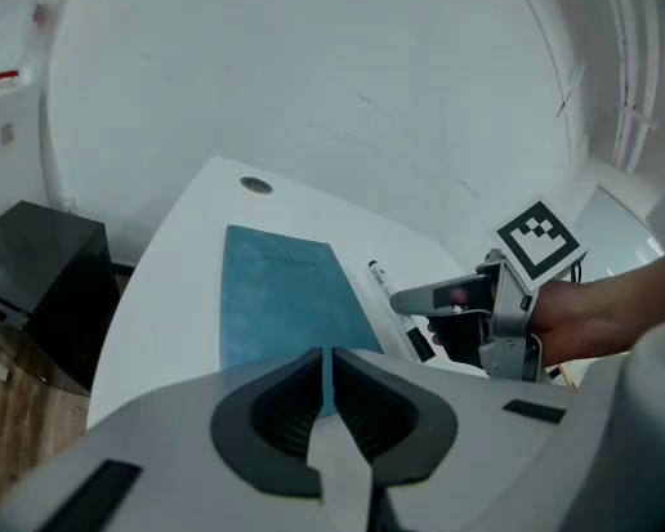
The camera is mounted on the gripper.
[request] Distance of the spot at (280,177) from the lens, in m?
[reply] 0.453 m
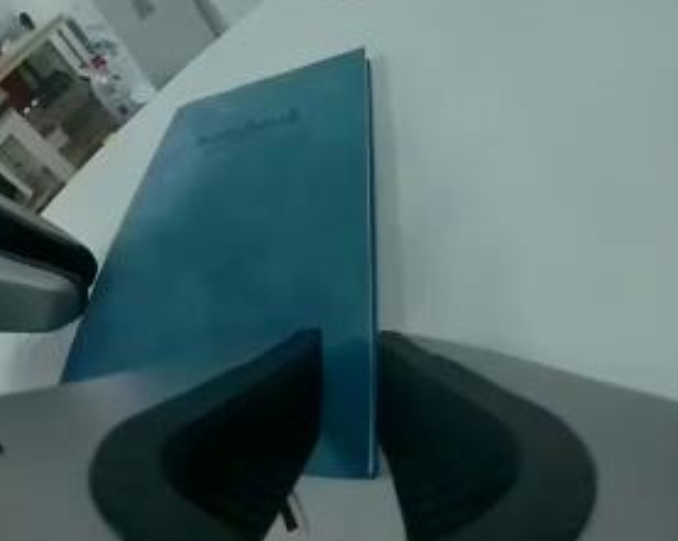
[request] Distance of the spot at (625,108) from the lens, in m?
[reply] 0.131 m
